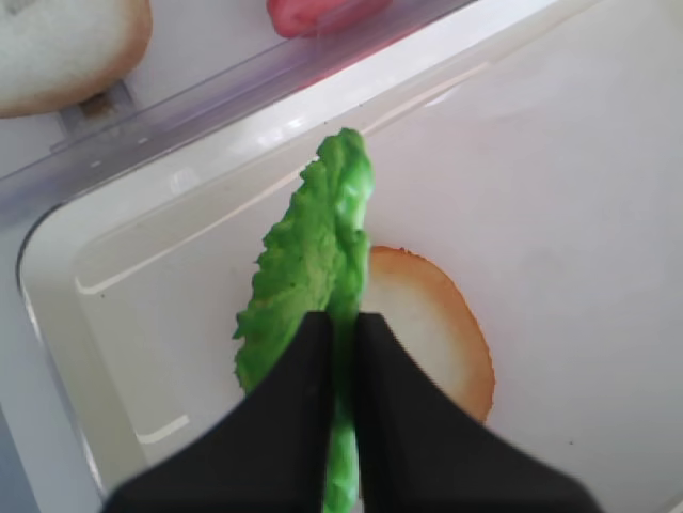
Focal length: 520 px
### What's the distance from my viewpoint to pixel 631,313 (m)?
0.23 metres

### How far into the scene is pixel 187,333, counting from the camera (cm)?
23 centimetres

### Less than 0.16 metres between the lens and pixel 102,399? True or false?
false

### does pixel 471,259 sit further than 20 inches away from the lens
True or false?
false

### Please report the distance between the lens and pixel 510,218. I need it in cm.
24 centimetres

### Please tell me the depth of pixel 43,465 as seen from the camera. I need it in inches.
8 inches

